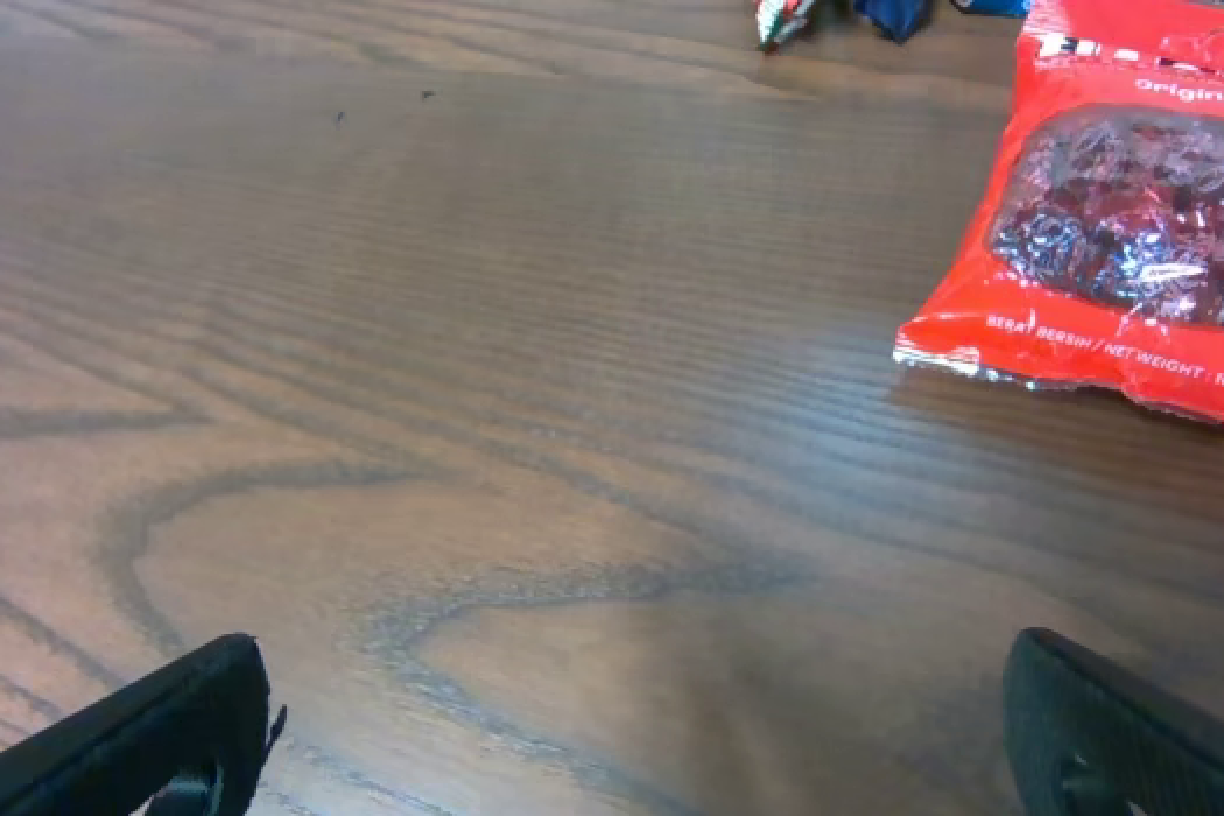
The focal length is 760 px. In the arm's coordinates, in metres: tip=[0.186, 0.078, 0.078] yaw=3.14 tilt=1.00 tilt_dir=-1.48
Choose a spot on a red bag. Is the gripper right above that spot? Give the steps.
Red bag: pixel (1159, 278)
Spot straight below the gripper: (683, 781)
Gap right in the image ≈ 0.122 m
Gap up in the image ≈ 0.103 m
Image right, in the arm's axes = (cos(yaw), sin(yaw)) = (cos(3.14), sin(3.14)) = (-1.000, 0.002)
Image up, in the arm's axes = (-sin(yaw), cos(yaw)) = (-0.002, -1.000)
Move = gap right * image right + gap up * image up = 0.122 * (-1.000, 0.002) + 0.103 * (-0.002, -1.000) = (-0.122, -0.103) m
Target = tip + move = (0.186, 0.078) + (-0.122, -0.103) = (0.064, -0.025) m
Distance to move = sqrt((-0.122)^2 + (-0.103)^2) = 0.160 m
Lined up (within 0.02 m)? 0.160 >= 0.02, so no
